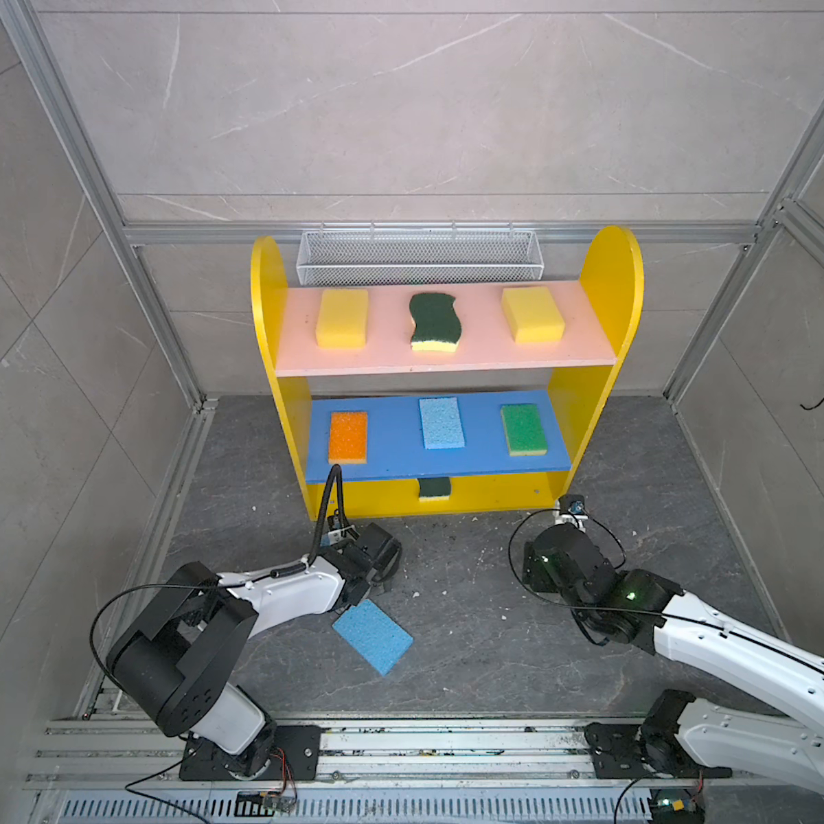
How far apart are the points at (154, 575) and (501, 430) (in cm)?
72.3
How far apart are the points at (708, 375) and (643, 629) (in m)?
0.830
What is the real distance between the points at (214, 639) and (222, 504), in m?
0.626
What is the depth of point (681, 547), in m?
0.979
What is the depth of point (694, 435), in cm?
121.5
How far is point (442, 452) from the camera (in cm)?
93.7
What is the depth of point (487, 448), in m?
0.940
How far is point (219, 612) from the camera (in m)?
0.461
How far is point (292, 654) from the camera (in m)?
0.849
